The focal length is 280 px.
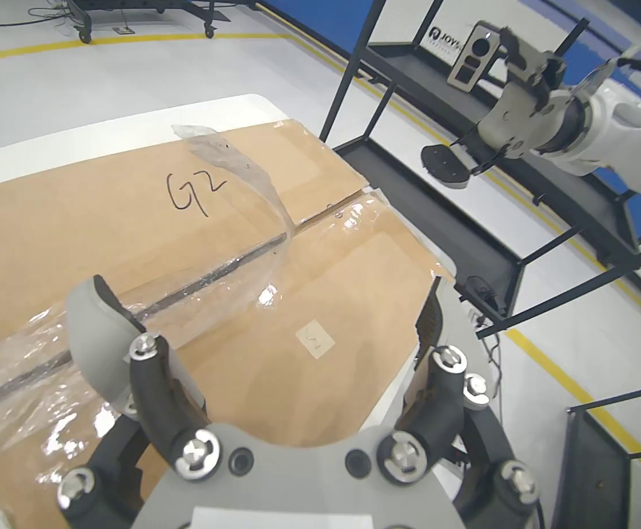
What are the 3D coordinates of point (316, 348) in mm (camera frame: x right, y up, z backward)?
(-2, -51, -165)

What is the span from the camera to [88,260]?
0.441 feet

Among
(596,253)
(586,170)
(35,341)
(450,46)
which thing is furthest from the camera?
(596,253)

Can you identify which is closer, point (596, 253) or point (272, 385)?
point (272, 385)

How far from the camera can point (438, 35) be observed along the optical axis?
2.235m

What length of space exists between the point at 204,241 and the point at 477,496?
0.171 m

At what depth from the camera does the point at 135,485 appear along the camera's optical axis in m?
0.068

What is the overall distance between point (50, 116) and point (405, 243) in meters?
1.735

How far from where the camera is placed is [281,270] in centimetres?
18.4

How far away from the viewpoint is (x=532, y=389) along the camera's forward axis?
1.277 metres

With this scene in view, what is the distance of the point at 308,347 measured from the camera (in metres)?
0.163

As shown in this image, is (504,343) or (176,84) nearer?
(504,343)

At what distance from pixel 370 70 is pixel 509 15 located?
1198mm

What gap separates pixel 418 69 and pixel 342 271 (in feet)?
2.624

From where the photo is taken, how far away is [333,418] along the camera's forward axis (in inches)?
5.76

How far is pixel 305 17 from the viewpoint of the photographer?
2744 millimetres

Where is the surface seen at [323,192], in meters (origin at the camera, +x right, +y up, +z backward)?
(0.002, 0.064, -0.245)
